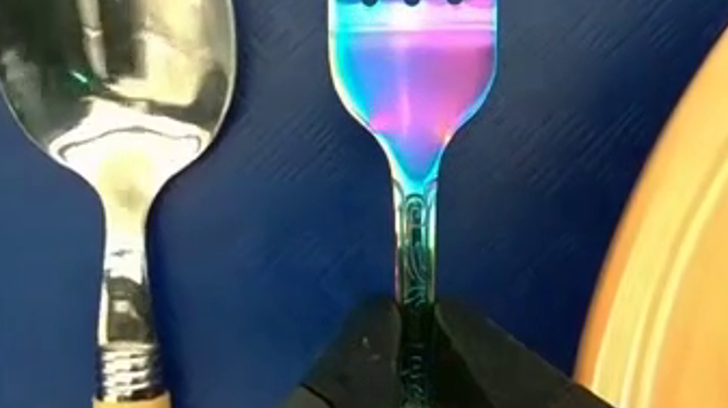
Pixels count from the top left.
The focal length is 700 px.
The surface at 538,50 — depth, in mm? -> 135 millimetres
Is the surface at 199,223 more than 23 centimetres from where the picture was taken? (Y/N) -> N
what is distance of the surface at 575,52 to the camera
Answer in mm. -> 135 millimetres
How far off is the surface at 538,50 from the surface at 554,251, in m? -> 0.039 metres
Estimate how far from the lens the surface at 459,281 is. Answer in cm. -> 13.7 centimetres
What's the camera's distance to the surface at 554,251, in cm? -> 13.8 centimetres
